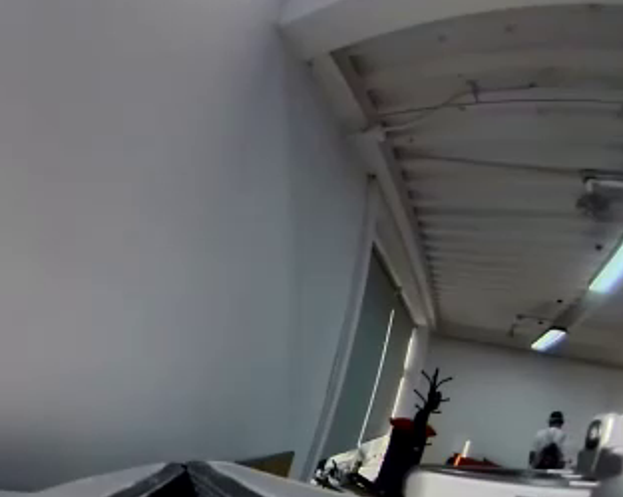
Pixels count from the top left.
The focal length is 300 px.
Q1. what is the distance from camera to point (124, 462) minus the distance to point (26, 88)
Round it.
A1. With point (26, 88) set to zero depth, point (124, 462) sits at 11 cm.

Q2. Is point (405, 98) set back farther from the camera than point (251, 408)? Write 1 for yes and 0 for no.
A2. 1

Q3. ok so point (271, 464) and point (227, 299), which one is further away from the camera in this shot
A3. When point (271, 464) and point (227, 299) are compared by camera distance, the farther is point (271, 464).

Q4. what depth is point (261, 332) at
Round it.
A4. Looking through the camera, point (261, 332) is about 101 cm away.

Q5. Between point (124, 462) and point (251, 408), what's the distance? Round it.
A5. The distance of point (124, 462) from point (251, 408) is about 53 cm.

